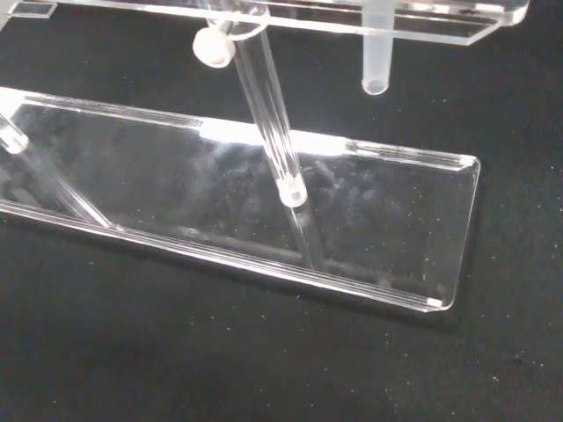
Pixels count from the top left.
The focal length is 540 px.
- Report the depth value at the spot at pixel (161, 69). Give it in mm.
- I'd estimate 405 mm.
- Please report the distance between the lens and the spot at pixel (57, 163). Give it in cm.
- About 37.2 cm.
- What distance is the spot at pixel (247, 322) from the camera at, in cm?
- 29.0 cm, roughly.
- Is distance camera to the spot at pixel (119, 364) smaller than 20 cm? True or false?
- false
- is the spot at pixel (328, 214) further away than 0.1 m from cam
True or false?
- true
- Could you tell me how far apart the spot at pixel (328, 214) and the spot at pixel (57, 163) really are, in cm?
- Just about 19.4 cm.
